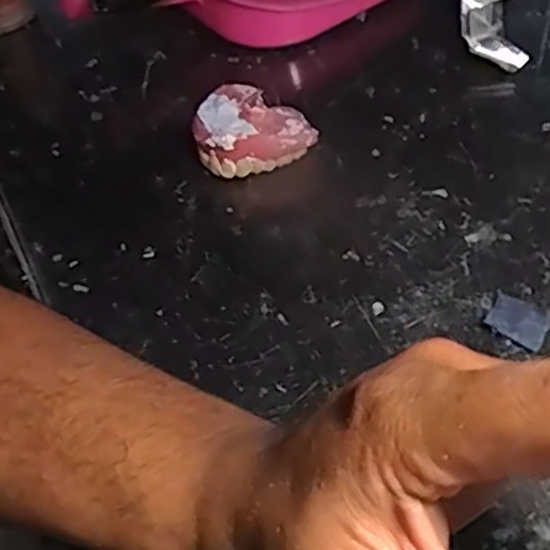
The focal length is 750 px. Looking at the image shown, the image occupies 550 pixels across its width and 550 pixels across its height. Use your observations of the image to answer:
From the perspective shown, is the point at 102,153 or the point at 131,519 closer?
the point at 131,519

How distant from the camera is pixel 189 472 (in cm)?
21.1

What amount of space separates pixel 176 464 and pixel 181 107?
0.270 meters

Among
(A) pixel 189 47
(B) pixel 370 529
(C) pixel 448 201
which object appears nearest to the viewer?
(B) pixel 370 529

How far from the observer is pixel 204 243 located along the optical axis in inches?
14.35

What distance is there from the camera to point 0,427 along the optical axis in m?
0.243

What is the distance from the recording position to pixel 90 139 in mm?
431

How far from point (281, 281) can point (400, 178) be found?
3.39 inches

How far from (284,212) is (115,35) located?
0.662ft

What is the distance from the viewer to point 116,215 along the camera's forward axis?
386 mm

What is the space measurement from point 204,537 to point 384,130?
26.6 centimetres

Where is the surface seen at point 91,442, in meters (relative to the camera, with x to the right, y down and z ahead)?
(-0.055, 0.050, 0.228)

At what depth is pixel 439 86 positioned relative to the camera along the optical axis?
1.397ft

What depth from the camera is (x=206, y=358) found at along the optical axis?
1.061 ft

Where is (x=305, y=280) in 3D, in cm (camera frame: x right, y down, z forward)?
(1.4, 0.3, 34.6)

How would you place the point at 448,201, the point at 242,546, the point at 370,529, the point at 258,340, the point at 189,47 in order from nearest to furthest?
the point at 370,529 → the point at 242,546 → the point at 258,340 → the point at 448,201 → the point at 189,47

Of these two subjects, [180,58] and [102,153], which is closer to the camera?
[102,153]

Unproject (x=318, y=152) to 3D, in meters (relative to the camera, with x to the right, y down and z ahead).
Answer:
(0.023, -0.065, 0.399)

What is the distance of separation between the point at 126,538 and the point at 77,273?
0.175 metres

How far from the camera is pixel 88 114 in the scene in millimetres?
443

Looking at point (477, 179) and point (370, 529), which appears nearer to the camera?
point (370, 529)

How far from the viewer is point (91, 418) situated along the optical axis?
233mm

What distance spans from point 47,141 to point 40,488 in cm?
25.2
